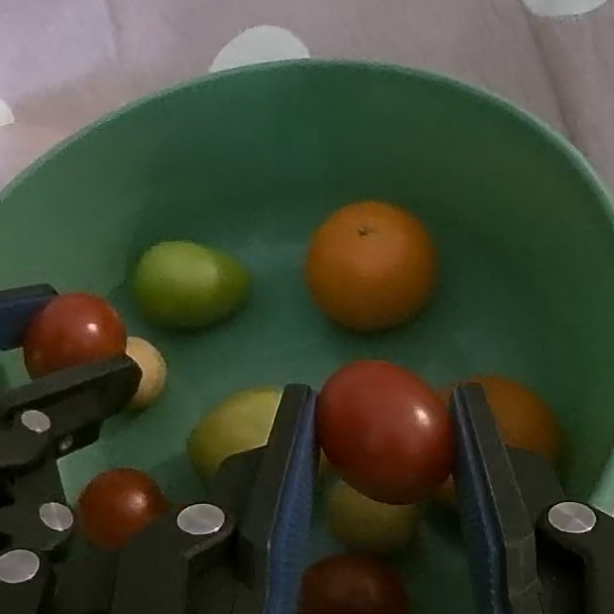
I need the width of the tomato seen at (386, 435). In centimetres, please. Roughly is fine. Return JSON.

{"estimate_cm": 3}

